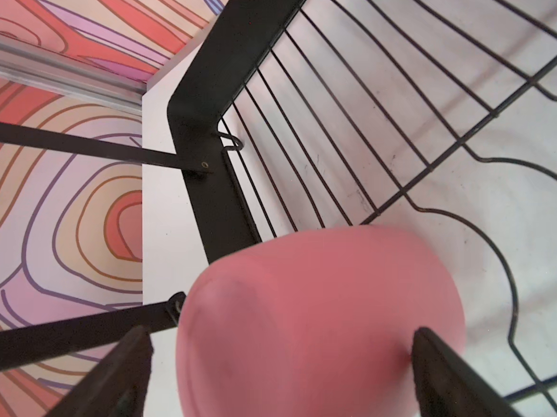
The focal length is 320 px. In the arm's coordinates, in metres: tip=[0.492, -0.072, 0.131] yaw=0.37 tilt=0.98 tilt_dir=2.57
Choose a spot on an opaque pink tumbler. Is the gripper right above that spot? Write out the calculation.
Opaque pink tumbler: at (314, 320)
Where the gripper would land: (277, 352)
Error right in the image ≈ 0.015 m
Error up in the image ≈ 0.010 m
Image right, in the arm's axes = (cos(yaw), sin(yaw)) = (cos(0.37), sin(0.37)) = (0.932, 0.362)
Image up, in the arm's axes = (-sin(yaw), cos(yaw)) = (-0.362, 0.932)
Move = error right × image right + error up × image up = 0.015 × (0.932, 0.362) + 0.010 × (-0.362, 0.932) = (0.010, 0.015) m
New position = tip + move = (0.492, -0.072) + (0.010, 0.015) = (0.502, -0.057) m
Length of the move = √(0.010² + 0.015²) = 0.018 m
Lined up (within 0.02 m)? 0.018 < 0.02, so yes
